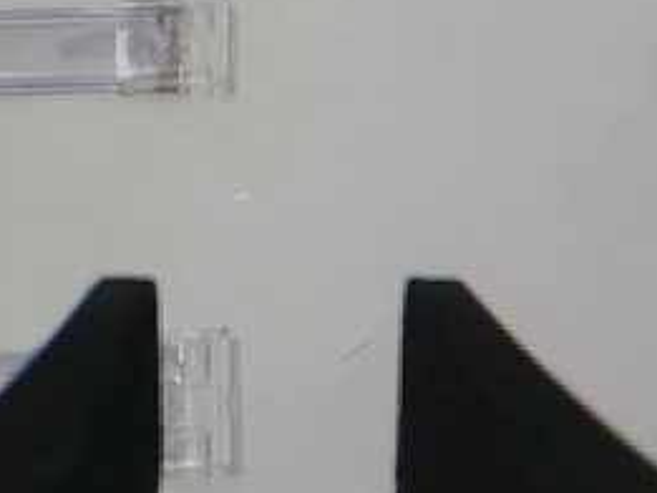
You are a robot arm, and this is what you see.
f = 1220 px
[request] I need to know: is pixel 172,79 over 26cm from the camera? Answer yes or no.
[reply] Yes
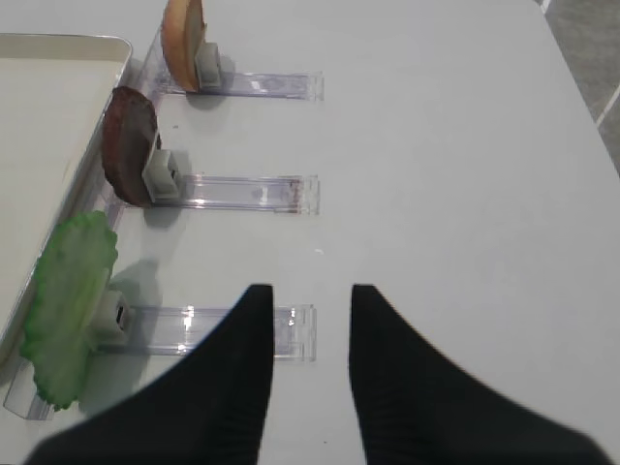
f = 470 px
[request] I need to know: is pixel 181,402 over 5cm from the camera? Answer yes or no.
[reply] Yes
